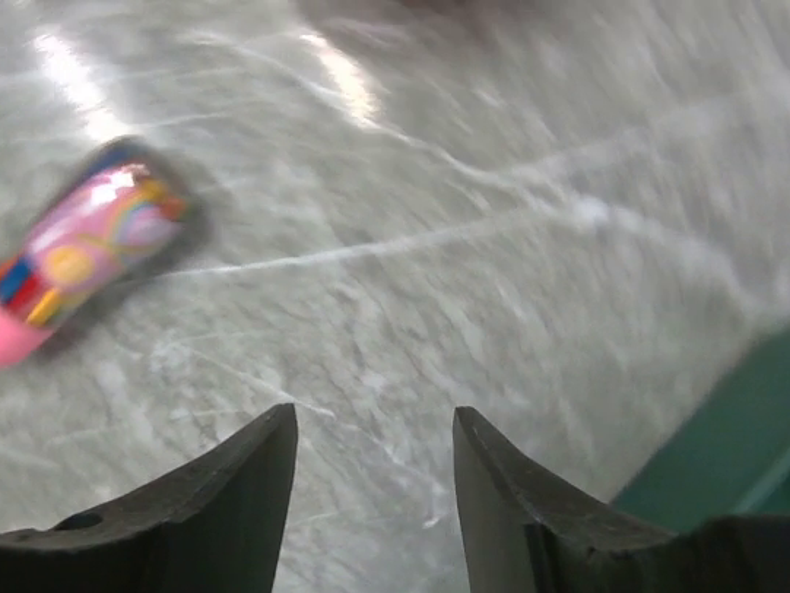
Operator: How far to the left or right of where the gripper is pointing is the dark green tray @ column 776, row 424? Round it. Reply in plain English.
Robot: It comes to 0.17 metres to the right.
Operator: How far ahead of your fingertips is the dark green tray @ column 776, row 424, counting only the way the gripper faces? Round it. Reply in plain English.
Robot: Something like 0.05 metres.
